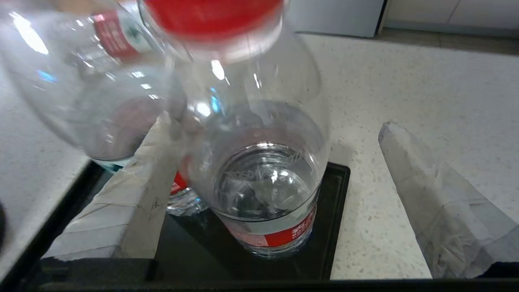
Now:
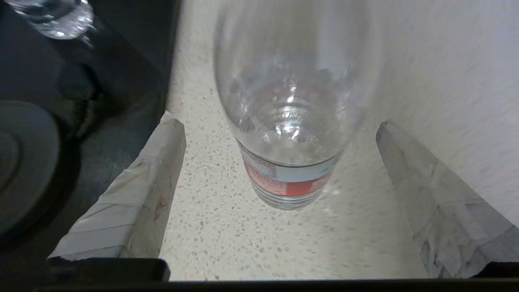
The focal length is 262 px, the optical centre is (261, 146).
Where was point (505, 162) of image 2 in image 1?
out of view
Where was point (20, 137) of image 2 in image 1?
out of view
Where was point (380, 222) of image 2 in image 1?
out of view
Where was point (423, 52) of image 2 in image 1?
out of view
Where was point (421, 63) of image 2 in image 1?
out of view
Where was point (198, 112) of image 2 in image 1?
out of view
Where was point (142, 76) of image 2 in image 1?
out of view
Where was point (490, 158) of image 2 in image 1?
out of view
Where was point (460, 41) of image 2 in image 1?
out of view
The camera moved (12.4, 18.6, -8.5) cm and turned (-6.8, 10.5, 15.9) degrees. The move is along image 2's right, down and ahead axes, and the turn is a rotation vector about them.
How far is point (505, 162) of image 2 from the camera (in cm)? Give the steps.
In image 1: out of view, so can't triangulate
Depth ≈ 22.0 cm
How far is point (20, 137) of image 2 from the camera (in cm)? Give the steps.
In image 1: out of view, so can't triangulate
Depth ≈ 24.2 cm
